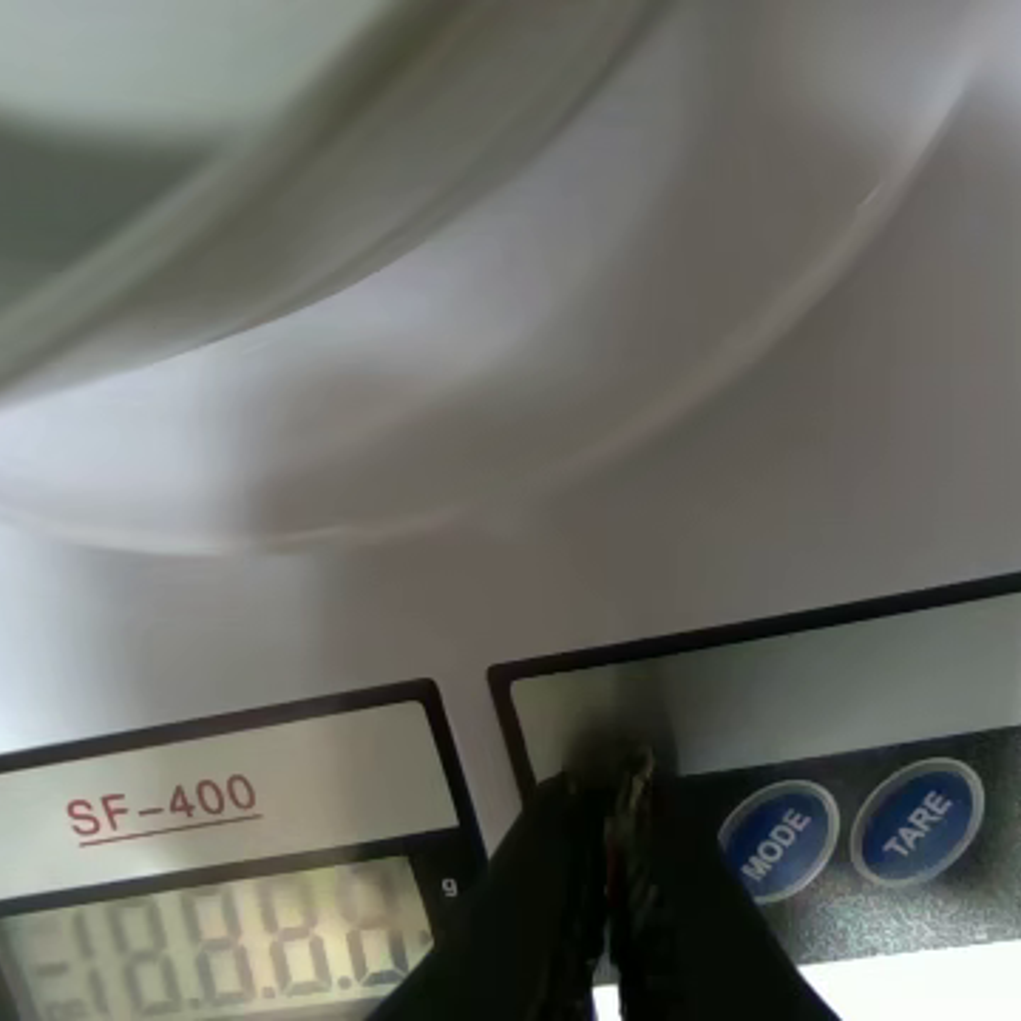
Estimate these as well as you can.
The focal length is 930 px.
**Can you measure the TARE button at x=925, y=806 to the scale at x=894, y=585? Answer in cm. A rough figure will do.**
2cm

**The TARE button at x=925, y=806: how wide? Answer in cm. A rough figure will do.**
1cm

